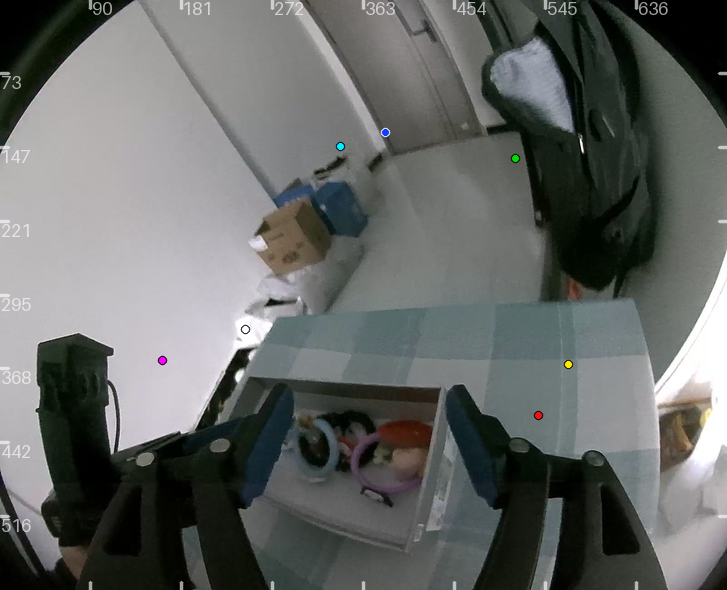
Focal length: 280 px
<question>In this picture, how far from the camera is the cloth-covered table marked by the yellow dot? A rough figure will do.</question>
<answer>18 cm</answer>
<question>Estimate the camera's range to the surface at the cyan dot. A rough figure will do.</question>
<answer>172 cm</answer>
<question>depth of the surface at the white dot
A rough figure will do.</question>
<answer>105 cm</answer>
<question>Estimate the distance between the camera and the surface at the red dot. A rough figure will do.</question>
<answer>17 cm</answer>
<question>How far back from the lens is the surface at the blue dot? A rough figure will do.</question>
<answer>205 cm</answer>
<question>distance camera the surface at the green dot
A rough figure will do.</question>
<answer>132 cm</answer>
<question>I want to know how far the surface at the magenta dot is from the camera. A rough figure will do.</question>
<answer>80 cm</answer>
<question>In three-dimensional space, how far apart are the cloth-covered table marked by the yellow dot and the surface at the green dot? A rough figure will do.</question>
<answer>166 cm</answer>
